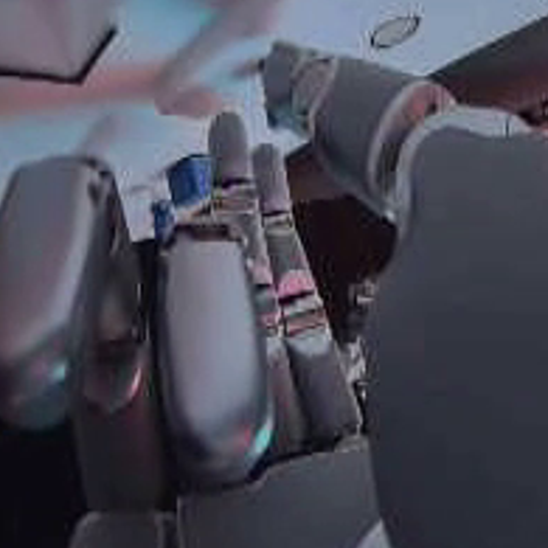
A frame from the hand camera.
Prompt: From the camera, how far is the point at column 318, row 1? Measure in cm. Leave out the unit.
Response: 11.1

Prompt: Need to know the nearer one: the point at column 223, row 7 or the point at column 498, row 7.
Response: point at column 223, row 7

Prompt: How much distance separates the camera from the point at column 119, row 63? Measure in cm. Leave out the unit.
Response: 11.2

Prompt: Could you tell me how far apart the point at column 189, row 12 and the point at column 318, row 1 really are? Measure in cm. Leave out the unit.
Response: 4.3

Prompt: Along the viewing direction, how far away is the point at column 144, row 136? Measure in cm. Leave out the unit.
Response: 16.6

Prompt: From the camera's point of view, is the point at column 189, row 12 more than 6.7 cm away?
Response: yes

